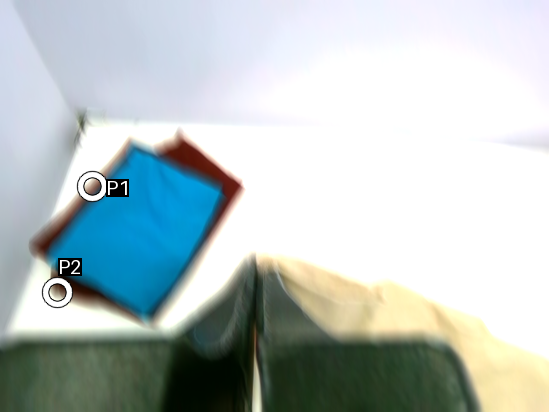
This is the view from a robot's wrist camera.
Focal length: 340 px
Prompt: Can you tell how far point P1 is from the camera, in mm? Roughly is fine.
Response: roughly 544 mm

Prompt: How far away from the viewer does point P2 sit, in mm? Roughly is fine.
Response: roughly 479 mm

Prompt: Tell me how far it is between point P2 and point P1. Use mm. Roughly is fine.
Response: roughly 171 mm

